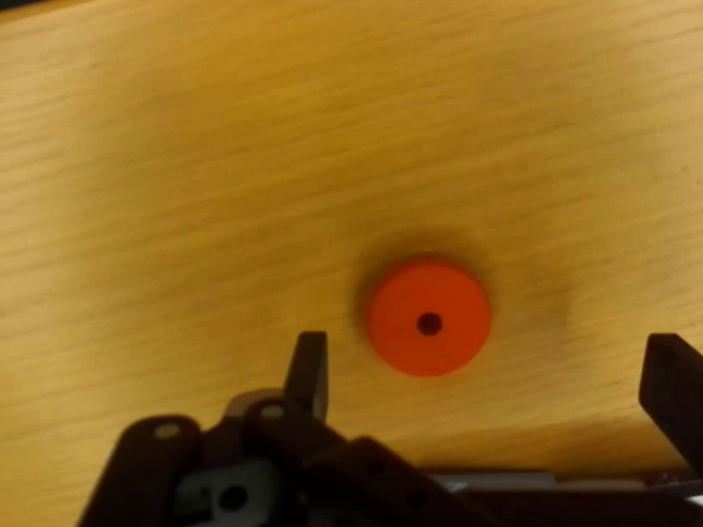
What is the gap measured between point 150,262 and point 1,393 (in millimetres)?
65

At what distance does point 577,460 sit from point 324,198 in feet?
0.405

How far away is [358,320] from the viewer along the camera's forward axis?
0.180 meters

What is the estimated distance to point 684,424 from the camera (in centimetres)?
13.4

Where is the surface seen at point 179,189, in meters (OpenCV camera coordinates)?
(-0.048, -0.021, 0.167)

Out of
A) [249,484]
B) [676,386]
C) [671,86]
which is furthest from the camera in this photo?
[671,86]

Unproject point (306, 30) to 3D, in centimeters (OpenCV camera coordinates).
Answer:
(-1.2, -6.1, 15.5)

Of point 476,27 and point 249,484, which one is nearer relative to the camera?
point 249,484

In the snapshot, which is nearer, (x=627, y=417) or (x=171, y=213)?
(x=171, y=213)

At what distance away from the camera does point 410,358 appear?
174 millimetres

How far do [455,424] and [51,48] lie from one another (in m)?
0.159

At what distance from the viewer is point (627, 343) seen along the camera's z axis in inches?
7.23

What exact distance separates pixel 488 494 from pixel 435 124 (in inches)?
4.02

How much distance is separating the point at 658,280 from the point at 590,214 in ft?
0.105

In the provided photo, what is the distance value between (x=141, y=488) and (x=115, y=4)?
120 mm

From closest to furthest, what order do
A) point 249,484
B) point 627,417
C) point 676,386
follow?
point 249,484, point 676,386, point 627,417

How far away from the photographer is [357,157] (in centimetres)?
16.5

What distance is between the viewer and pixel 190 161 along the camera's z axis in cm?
16.5

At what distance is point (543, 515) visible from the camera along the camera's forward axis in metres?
0.088

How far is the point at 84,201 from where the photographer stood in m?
0.168

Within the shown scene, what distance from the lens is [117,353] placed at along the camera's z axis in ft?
0.596

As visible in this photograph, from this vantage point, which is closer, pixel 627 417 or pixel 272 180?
pixel 272 180

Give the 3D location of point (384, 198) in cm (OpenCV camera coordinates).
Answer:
(0.9, -1.9, 16.9)
